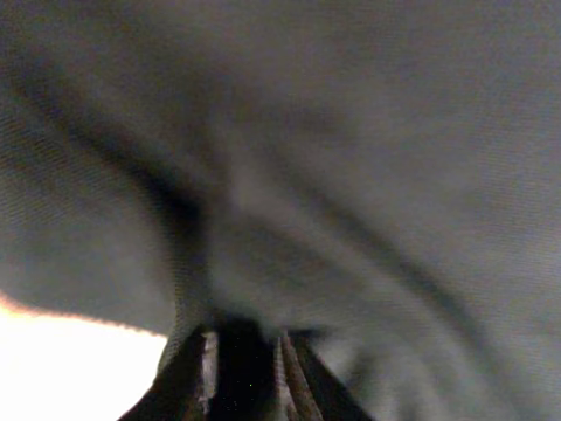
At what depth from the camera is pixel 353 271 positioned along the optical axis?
111 millimetres

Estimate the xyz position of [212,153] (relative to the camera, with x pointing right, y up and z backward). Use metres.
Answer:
(-0.019, 0.016, -0.103)

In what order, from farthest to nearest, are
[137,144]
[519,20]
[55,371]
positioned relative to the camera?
[55,371]
[137,144]
[519,20]

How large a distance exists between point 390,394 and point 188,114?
0.105 metres

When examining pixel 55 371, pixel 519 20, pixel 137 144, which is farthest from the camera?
pixel 55 371

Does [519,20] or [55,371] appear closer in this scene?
[519,20]

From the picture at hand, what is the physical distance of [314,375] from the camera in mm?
70

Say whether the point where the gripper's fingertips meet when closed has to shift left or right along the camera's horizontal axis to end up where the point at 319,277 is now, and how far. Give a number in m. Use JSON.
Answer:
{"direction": "right", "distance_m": 0.020}

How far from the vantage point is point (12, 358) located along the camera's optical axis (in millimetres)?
142

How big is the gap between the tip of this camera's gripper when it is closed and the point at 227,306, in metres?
0.022

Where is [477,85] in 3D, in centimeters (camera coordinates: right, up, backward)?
(4.4, 2.8, -9.0)

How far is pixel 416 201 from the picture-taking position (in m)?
0.102

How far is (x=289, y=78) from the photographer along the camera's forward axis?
93 millimetres

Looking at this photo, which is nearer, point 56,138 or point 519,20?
point 519,20

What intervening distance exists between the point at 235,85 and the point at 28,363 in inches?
5.36

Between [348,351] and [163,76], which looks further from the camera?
[348,351]

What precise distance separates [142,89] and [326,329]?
3.45 inches

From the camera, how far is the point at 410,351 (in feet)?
0.385

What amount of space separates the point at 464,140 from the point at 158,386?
8.7 centimetres

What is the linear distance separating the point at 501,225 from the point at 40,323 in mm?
154

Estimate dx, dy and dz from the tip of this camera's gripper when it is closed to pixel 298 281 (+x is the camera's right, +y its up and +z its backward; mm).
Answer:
(14, 14, -19)

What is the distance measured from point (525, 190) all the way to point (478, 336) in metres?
0.043

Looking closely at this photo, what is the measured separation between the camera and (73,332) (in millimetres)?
133

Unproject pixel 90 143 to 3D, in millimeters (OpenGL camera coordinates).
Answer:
(-56, 20, -107)

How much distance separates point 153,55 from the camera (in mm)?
96

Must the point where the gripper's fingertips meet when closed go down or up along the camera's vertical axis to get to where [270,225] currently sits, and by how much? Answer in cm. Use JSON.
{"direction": "up", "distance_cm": 3.0}

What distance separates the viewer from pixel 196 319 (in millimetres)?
118
